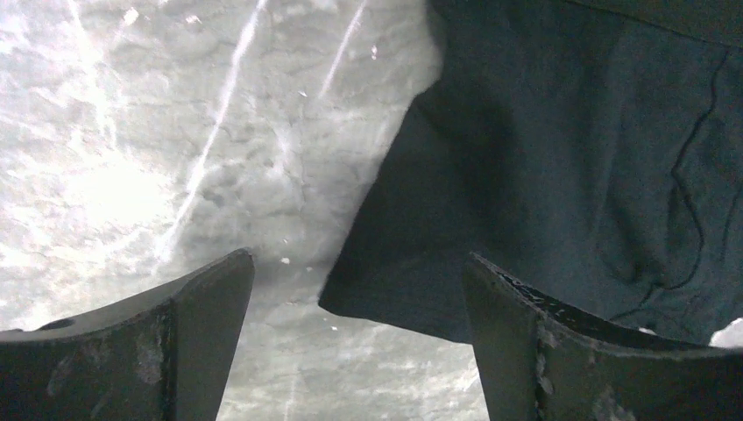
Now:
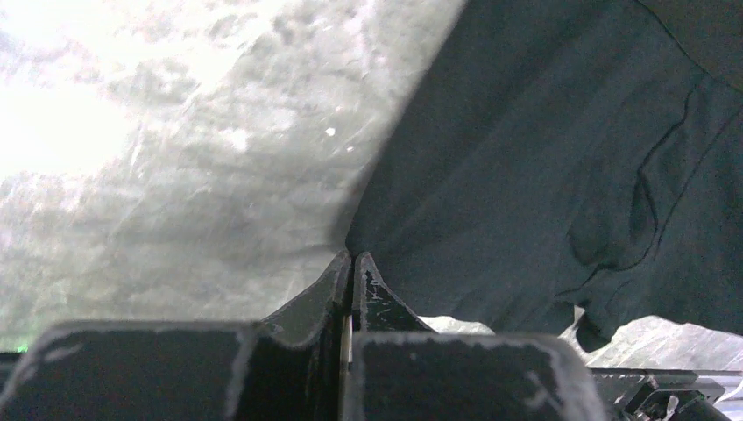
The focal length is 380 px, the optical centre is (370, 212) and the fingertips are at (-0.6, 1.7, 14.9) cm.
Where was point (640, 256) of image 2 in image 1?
[688, 273]
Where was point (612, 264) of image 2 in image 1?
[660, 282]
